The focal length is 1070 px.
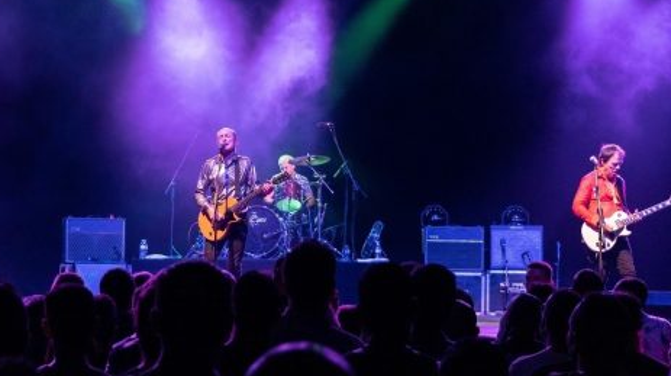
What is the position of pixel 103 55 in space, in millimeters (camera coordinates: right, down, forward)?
(-3539, -2014, 16070)

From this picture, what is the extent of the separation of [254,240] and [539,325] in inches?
389

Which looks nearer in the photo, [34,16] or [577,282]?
[577,282]

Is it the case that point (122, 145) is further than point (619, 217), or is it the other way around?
point (122, 145)

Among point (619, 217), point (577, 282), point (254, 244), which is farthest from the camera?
point (254, 244)

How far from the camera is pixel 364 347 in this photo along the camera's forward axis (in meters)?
3.97

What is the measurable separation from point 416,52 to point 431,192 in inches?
83.9

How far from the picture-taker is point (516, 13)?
16.2 metres

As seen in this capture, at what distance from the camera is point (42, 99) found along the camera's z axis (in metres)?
16.0

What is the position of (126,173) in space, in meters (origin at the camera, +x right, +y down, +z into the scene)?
(-3.22, -0.22, 16.29)

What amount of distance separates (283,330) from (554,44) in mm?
12625

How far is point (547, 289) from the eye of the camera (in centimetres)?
666

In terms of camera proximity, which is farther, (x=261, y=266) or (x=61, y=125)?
(x=61, y=125)

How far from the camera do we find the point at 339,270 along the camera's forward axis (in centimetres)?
1252

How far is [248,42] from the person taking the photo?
53.5 ft

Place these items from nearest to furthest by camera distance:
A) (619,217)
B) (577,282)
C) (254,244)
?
(577,282), (619,217), (254,244)

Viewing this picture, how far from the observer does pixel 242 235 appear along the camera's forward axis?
12.9m

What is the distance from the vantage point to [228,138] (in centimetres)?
1282

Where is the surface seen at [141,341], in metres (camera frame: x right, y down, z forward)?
(-0.72, 0.57, 3.94)

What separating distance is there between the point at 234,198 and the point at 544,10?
241 inches

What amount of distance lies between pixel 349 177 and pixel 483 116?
87.7 inches

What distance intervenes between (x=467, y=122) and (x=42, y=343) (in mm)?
11820

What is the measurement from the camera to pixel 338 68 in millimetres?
16336
